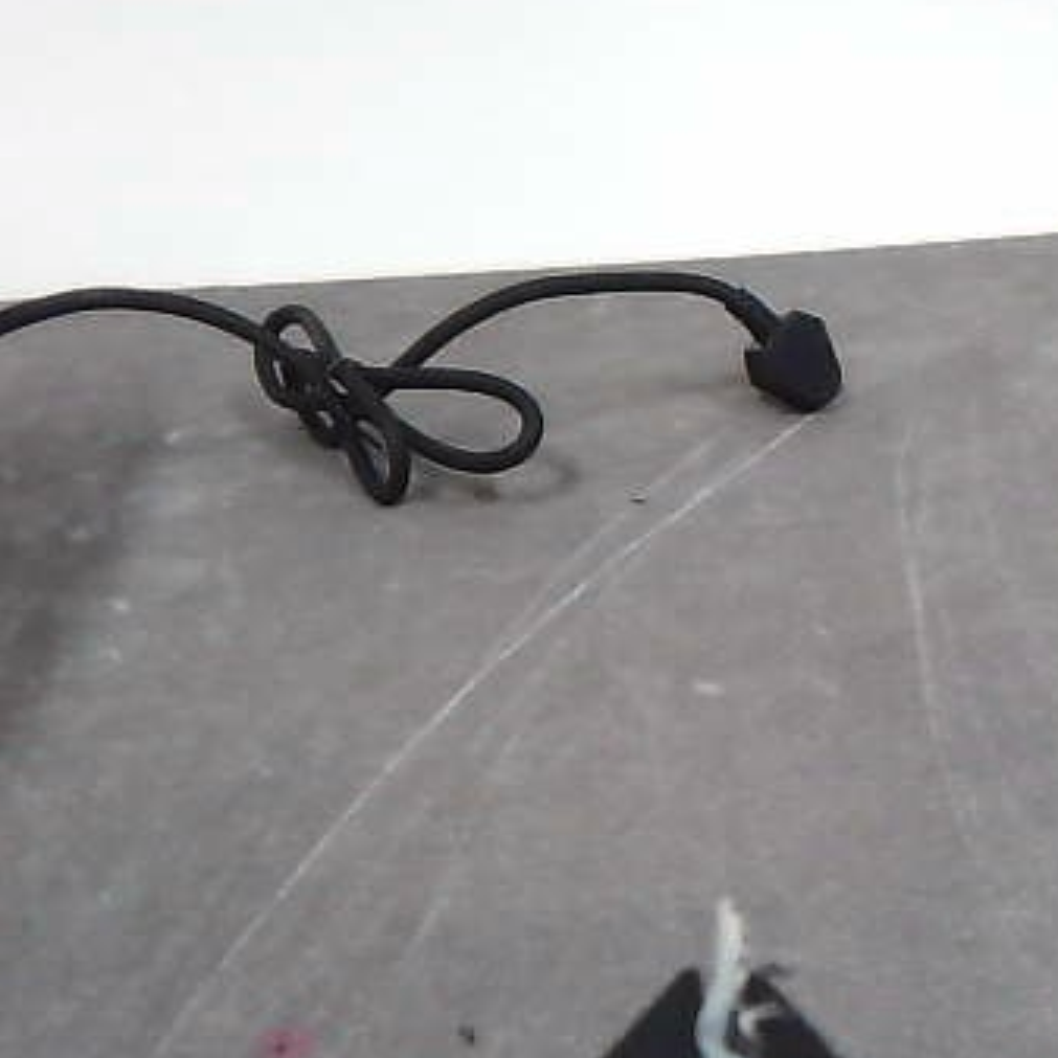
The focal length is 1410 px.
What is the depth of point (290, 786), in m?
0.355
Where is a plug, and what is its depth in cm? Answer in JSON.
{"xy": [795, 365], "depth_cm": 54.9}
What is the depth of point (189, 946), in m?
0.308
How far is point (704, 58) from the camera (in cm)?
67.7
